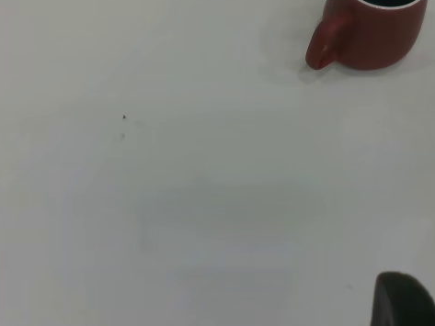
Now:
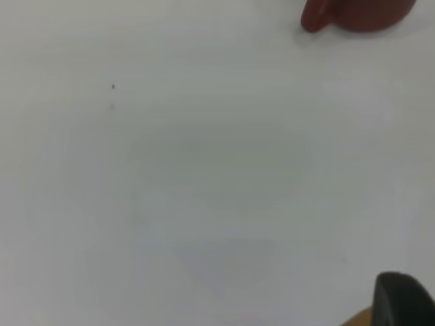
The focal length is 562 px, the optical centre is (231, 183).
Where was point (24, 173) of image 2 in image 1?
[31, 199]
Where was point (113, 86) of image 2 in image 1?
[122, 118]
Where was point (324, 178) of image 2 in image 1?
[328, 208]
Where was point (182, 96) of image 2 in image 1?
[189, 128]
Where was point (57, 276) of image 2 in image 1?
[58, 302]
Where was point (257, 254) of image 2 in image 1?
[261, 282]
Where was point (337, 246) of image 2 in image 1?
[342, 275]
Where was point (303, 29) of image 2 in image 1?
[307, 67]
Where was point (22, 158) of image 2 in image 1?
[30, 185]
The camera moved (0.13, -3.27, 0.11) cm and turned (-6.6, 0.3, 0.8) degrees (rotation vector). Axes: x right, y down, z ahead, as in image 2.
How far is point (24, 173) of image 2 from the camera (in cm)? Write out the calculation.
Match in image 1: (31, 199)
Lens distortion: small
With the camera's turn undone = (31, 199) rotated by (6.6, -0.3, -0.8) degrees = (27, 137)
Shift in y = 137 - 173 = -36 px
Pixels from centre = 137 - 183 = -46 px
Depth = (focal length * move down - pixels from centre * move ahead) / shift = (562 * (-3.27) - (-46) * 0.11) / (-36) = (-1837.74 - (-5.06)) / (-36) = -1832.68 / (-36) = 50.9 cm
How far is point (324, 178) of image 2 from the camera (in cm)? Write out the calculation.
Match in image 1: (328, 208)
Lens distortion: small
With the camera's turn undone = (328, 208) rotated by (6.6, -0.3, -0.8) degrees = (325, 142)
Shift in y = 142 - 178 = -36 px
Pixels from centre = 142 - 183 = -41 px
Depth = (focal length * move down - pixels from centre * move ahead) / shift = (562 * (-3.27) - (-41) * 0.11) / (-36) = (-1837.74 - (-4.51)) / (-36) = -1833.23 / (-36) = 50.9 cm
